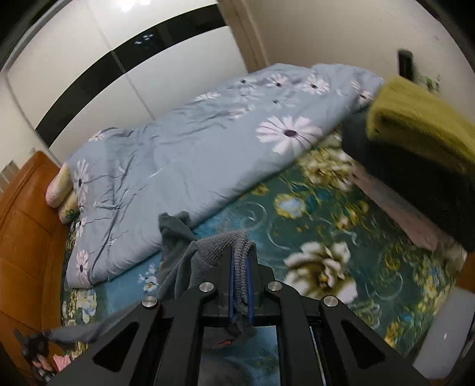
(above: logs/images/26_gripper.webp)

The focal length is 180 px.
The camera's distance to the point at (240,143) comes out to 595 millimetres.
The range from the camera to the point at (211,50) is 1210 millimetres.
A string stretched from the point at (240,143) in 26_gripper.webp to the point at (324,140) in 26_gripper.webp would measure 289 millimetres.
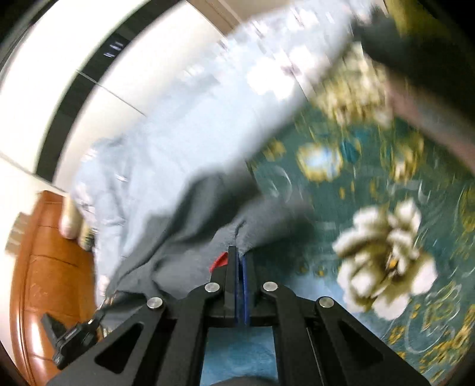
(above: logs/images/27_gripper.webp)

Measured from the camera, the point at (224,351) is 245 millimetres away.
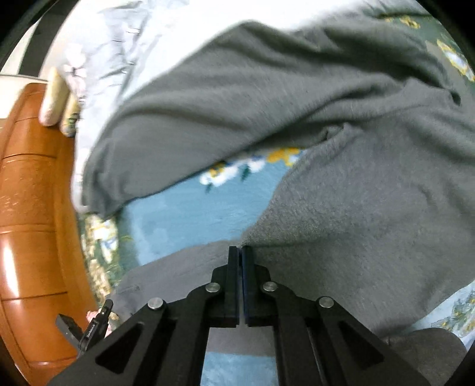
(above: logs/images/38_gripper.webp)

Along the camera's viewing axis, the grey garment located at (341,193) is 142 millimetres out.
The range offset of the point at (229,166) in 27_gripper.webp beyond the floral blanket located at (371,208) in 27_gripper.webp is 155 millimetres.
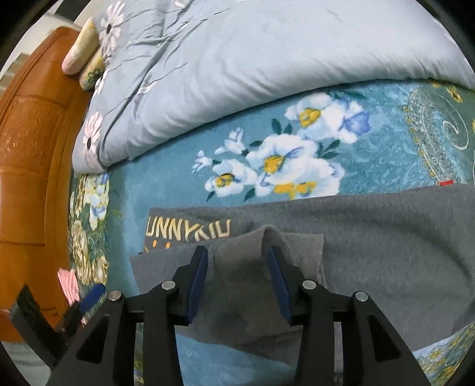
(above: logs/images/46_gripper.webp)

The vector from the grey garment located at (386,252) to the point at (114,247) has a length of 460 millimetres.
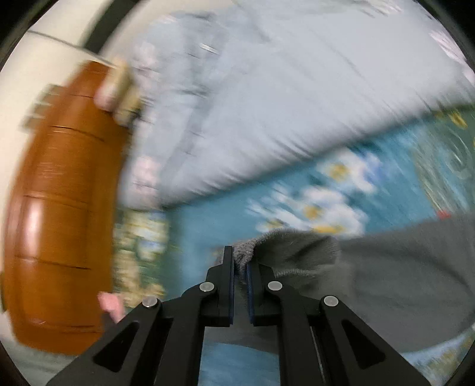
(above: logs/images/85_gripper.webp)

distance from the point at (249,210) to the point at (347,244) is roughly 178 millimetres
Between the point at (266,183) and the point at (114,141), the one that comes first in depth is the point at (266,183).
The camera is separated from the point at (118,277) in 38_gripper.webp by 376 millimetres.
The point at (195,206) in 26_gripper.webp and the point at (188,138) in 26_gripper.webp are 446 millimetres apart.
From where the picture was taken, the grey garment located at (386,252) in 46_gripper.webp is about 123 millimetres away.
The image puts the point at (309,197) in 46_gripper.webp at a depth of 182 millimetres.
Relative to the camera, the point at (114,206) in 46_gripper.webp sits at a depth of 339 millimetres.
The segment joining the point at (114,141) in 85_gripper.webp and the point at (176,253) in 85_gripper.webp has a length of 819 millimetres.
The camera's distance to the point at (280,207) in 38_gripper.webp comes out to 151 millimetres.
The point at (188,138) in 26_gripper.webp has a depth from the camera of 796 millimetres.
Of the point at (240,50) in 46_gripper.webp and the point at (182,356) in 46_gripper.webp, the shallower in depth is the point at (240,50) in 46_gripper.webp.
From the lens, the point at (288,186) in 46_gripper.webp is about 194 millimetres away.
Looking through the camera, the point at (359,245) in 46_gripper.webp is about 138 millimetres away.
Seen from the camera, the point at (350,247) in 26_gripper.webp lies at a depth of 326 millimetres.
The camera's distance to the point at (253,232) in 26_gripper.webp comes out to 439 millimetres.
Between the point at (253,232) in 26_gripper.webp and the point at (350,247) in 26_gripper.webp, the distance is 232 millimetres.
